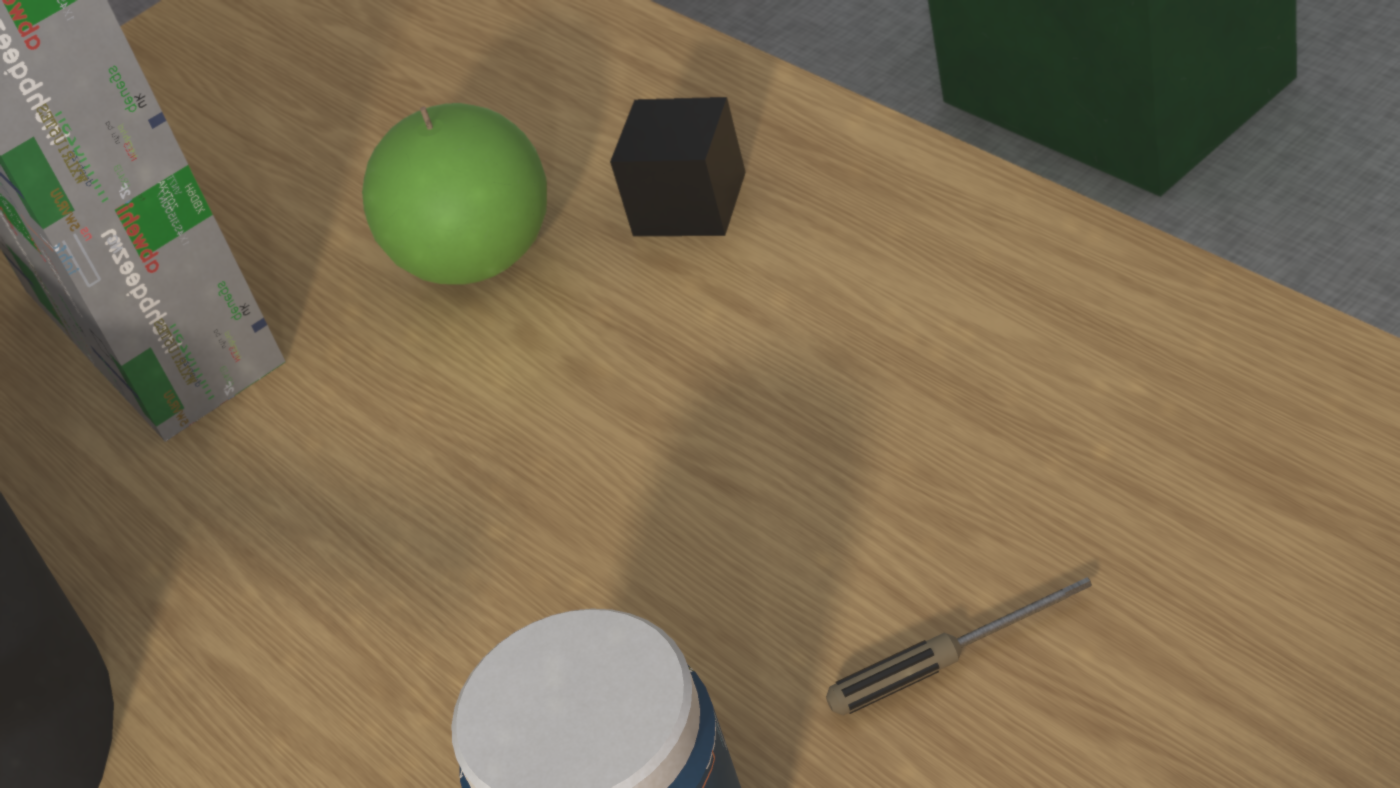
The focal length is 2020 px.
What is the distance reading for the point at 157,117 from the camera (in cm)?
77.5

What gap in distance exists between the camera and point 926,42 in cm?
204.9

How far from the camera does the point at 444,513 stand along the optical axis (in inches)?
30.94

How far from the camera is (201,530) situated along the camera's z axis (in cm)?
80.8

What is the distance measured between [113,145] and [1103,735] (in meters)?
0.426

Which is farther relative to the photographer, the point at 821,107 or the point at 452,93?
the point at 452,93

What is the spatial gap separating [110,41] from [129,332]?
125mm

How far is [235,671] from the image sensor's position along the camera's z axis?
2.463ft

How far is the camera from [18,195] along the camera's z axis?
767mm

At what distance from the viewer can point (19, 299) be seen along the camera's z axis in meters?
0.943

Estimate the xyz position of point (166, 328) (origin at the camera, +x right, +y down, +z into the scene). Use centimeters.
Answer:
(-21.8, -2.7, 82.3)

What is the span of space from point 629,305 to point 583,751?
0.315 metres

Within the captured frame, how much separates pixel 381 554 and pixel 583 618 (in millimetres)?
197

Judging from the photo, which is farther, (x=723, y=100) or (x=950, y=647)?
(x=723, y=100)

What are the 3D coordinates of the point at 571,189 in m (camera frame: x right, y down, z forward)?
(-0.058, -0.093, 0.914)

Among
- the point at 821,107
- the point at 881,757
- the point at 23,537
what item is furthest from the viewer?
the point at 821,107

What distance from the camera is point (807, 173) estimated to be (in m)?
0.887
